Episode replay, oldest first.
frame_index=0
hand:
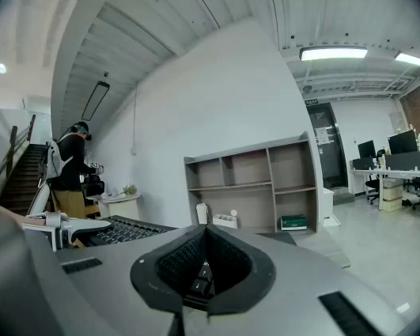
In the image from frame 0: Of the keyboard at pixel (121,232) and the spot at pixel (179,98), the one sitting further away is the spot at pixel (179,98).
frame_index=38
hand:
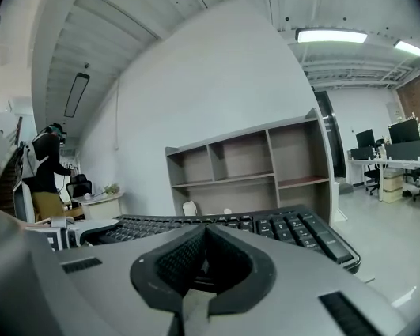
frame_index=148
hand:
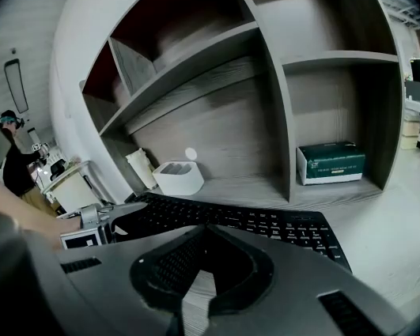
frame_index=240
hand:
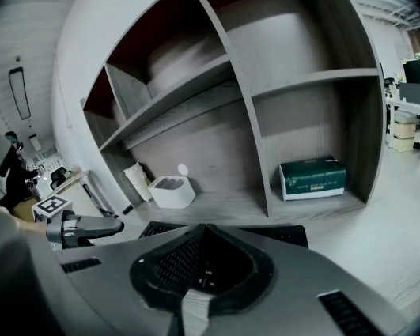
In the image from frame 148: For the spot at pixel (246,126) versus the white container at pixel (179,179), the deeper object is the white container at pixel (179,179).
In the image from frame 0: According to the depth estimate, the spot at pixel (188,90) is 114 cm from the camera.
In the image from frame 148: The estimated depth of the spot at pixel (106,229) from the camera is 16 cm.
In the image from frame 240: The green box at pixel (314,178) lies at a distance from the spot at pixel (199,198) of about 37 cm.
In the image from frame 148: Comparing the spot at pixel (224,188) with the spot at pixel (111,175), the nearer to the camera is the spot at pixel (224,188).
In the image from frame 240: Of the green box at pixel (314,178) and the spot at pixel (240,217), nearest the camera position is the green box at pixel (314,178).
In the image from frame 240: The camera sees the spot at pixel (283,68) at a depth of 21 cm.
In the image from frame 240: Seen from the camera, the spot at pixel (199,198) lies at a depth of 45 cm.
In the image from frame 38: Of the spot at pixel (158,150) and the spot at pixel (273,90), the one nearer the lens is the spot at pixel (273,90).
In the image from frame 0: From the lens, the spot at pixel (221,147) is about 96 cm away.
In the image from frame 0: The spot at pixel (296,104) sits 70 cm from the camera.
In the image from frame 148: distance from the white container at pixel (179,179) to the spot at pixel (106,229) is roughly 25 cm
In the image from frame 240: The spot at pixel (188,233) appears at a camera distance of 9 cm.
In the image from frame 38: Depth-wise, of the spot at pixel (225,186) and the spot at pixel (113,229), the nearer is the spot at pixel (113,229).
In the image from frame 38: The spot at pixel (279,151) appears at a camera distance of 60 cm.
